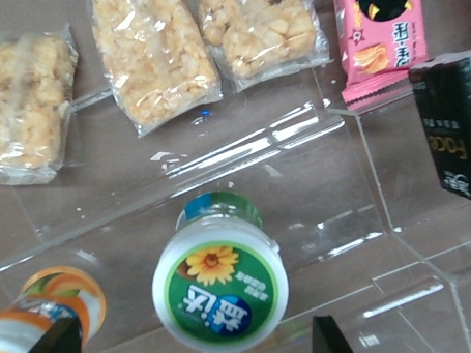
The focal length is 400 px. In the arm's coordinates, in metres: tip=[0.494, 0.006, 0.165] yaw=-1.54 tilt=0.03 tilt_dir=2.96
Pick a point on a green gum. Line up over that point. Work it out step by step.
Green gum: pixel (221, 287)
Spot straight below the gripper: (200, 315)
Offset right in the picture ≈ 0.008 m
Offset up in the picture ≈ 0.012 m
Picture right, in the arm's axes = (cos(yaw), sin(yaw)) = (cos(-1.54), sin(-1.54)) = (0.031, -1.000)
Picture up, in the arm's axes = (-sin(yaw), cos(yaw)) = (1.000, 0.031)
Move = offset right × picture right + offset up × picture up = 0.008 × (0.031, -1.000) + 0.012 × (1.000, 0.031) = (0.012, -0.008) m
Goal = tip + move = (0.494, 0.006) + (0.012, -0.008) = (0.506, -0.002) m
Length of the move = √(0.012² + (-0.008)²) = 0.014 m
Lined up before moving (within 0.02 m)? 0.014 < 0.02, so yes
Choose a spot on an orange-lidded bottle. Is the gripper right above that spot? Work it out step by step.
Orange-lidded bottle: pixel (19, 333)
Spot straight below the gripper: (200, 315)
Offset right in the picture ≈ -0.077 m
Offset up in the picture ≈ -0.010 m
Picture right, in the arm's axes = (cos(yaw), sin(yaw)) = (cos(-1.54), sin(-1.54)) = (0.031, -1.000)
Picture up, in the arm's axes = (-sin(yaw), cos(yaw)) = (1.000, 0.031)
Move = offset right × picture right + offset up × picture up = -0.077 × (0.031, -1.000) + (-0.010) × (1.000, 0.031) = (-0.012, 0.077) m
Goal = tip + move = (0.494, 0.006) + (-0.012, 0.077) = (0.482, 0.083) m
Length of the move = √((-0.012)² + 0.077²) = 0.078 m
Lined up (within 0.02 m)? 0.078 ≥ 0.02, so no
